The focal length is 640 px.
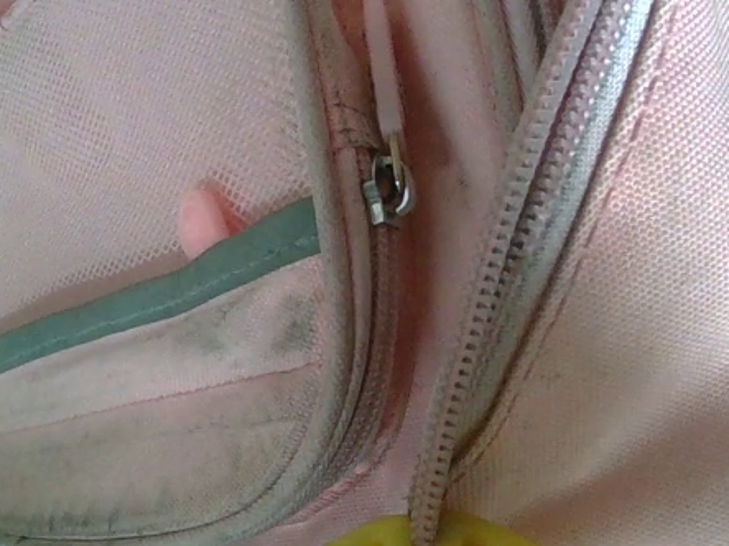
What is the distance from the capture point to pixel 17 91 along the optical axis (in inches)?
7.53

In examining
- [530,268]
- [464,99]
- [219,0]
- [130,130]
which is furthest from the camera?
[130,130]

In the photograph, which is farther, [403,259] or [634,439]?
[403,259]

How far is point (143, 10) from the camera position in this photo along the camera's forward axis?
6.16 inches

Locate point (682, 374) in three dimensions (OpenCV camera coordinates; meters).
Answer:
(0.049, 0.016, 0.095)

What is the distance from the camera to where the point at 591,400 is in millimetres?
96

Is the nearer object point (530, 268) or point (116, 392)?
point (530, 268)

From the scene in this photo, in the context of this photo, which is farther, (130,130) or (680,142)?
(130,130)

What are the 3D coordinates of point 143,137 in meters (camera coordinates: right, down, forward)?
(-0.053, -0.033, 0.162)

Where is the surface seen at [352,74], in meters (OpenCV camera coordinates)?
(-0.002, -0.037, 0.123)

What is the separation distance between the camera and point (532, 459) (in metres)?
0.097

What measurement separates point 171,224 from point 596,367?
0.104 meters

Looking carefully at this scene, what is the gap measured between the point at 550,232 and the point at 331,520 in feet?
0.249

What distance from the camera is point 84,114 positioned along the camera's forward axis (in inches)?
6.86

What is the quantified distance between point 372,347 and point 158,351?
62 millimetres

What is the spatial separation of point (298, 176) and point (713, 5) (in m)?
0.077

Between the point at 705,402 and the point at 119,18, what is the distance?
0.154 meters

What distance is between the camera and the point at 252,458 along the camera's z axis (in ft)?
0.436

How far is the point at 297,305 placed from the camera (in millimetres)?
129

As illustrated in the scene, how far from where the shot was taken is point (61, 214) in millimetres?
184

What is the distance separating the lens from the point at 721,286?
93mm

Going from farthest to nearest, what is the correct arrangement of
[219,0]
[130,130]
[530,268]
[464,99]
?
[130,130] → [219,0] → [464,99] → [530,268]
